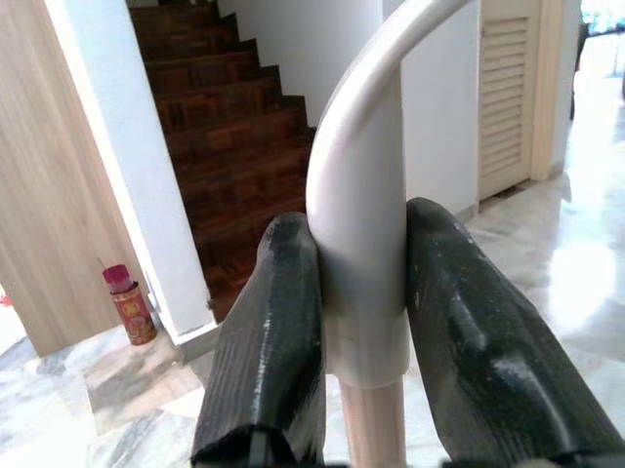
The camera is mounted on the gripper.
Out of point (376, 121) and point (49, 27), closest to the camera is point (376, 121).
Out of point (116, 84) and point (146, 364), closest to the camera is point (116, 84).
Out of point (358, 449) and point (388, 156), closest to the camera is point (388, 156).
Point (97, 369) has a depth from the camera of 53 inches.
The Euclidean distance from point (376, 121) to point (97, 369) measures 61 inches.
